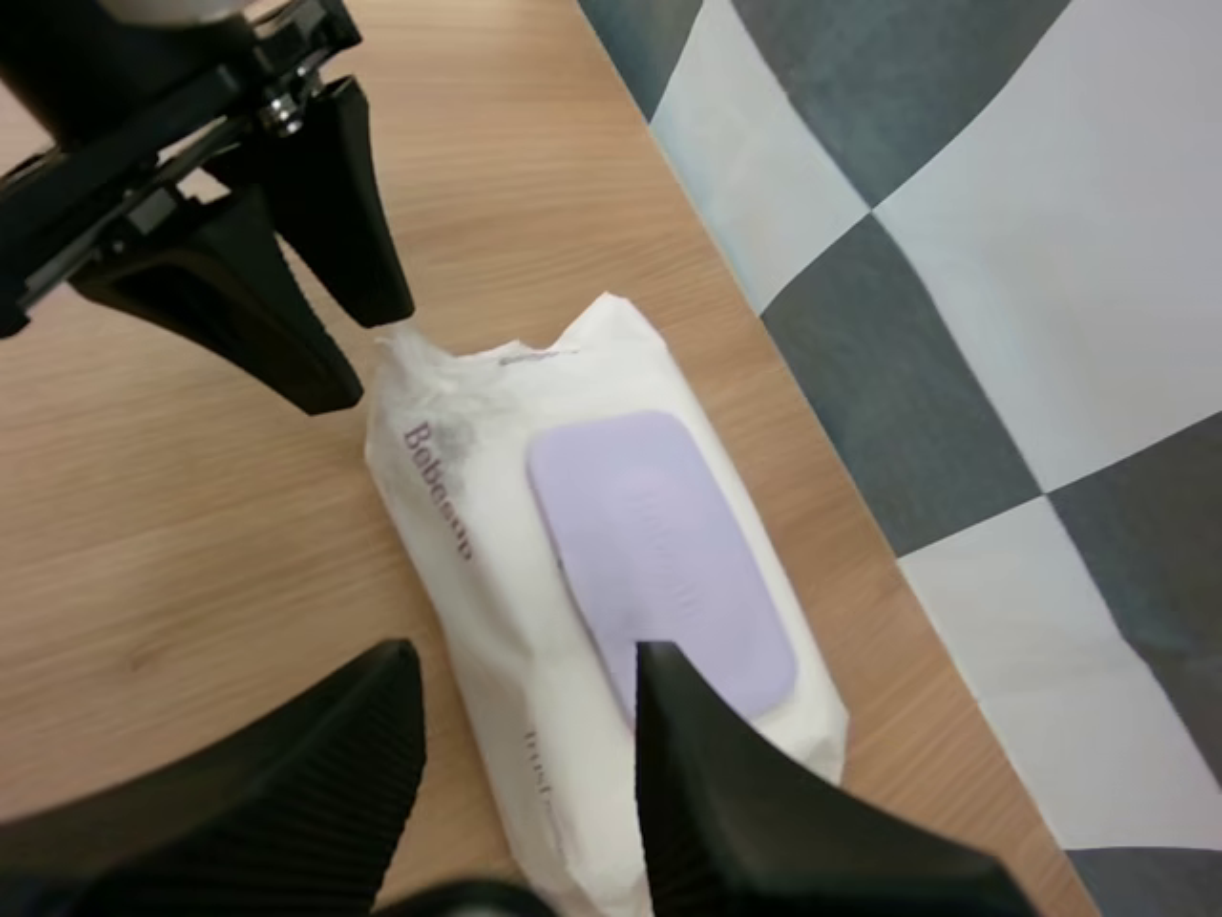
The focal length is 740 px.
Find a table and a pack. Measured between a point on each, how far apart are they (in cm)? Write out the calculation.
Table: at (193, 556), depth ≈ 25.3 cm
Pack: at (459, 556), depth ≈ 24.1 cm
Offset in the image plane ≈ 9.4 cm
Depth offset = 25.3 − 24.1 = 1.2 cm
Distance = √(offset in the image plane² + depth offset²) = √(9.4² + 1.2²) = 9.5 cm
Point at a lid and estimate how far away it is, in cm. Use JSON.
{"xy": [659, 556], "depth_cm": 24.7}
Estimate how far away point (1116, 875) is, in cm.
33.9
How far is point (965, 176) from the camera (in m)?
0.32
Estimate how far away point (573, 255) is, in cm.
39.0
